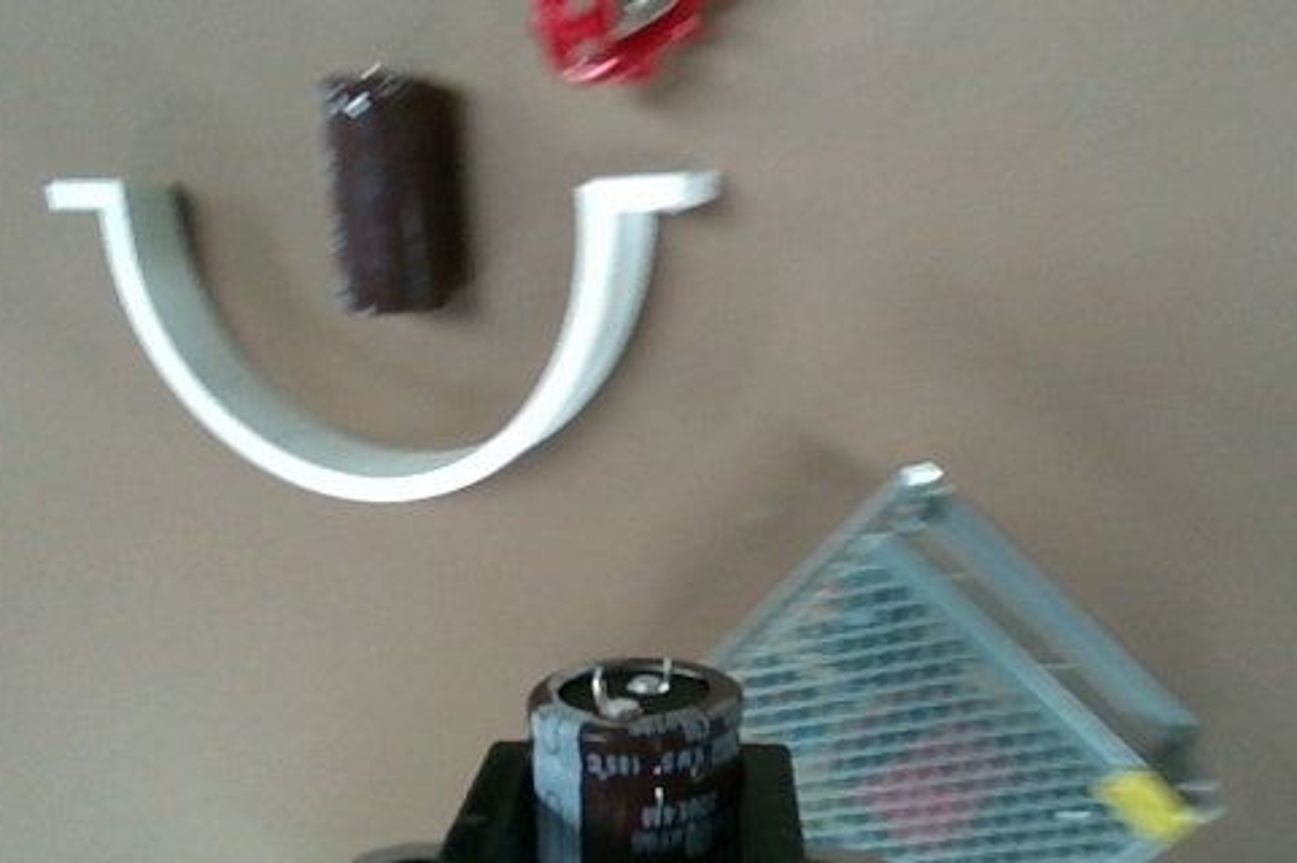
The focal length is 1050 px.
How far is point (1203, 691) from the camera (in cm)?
26.7
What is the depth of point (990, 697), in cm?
24.9
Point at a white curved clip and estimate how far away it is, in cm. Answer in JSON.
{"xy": [198, 357], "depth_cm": 31.6}
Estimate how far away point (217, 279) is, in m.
0.325
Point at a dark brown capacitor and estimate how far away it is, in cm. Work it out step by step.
Location: (397, 176)
Opposite edges: (387, 72), (406, 312)
Apparent size = √((406 - 387)² + (312 - 72)²) = 241 px
Physical size ≈ 6.1 cm
Depth = focal length · physical size / apparent size = 1050 · 6.1 / 241 = 26.6 cm
